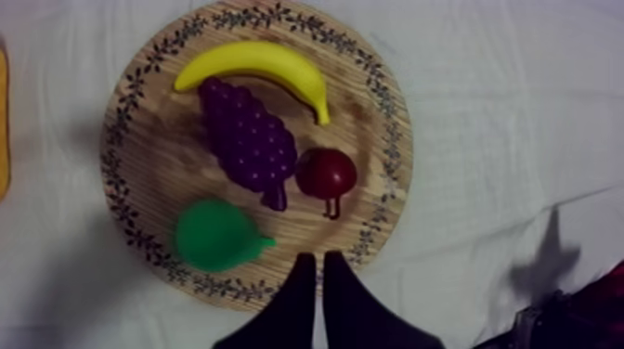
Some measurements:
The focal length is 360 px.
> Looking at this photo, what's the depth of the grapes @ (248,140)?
The grapes @ (248,140) sits about 31 centimetres away.
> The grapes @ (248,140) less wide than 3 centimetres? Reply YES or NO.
NO
